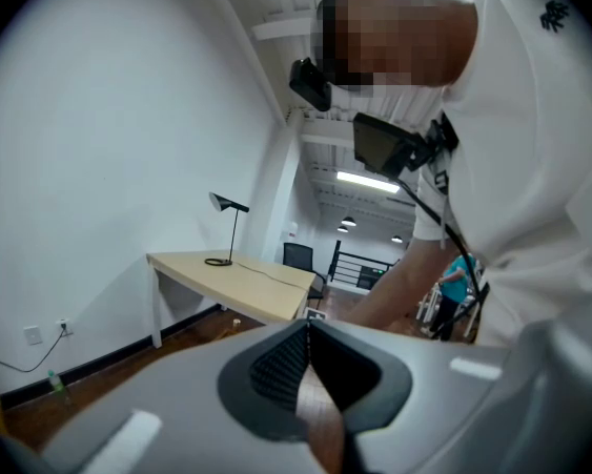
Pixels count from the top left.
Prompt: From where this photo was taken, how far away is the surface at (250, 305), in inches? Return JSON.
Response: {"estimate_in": 22.5}

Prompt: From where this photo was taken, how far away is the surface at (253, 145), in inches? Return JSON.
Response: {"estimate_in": 59.8}

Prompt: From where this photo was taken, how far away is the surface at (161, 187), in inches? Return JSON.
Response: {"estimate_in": 30.4}

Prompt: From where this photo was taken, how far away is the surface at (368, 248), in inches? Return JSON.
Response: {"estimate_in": 165.1}

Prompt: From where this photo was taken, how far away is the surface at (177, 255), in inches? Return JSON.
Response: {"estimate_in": 34.2}

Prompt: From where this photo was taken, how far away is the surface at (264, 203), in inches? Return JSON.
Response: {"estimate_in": 71.0}

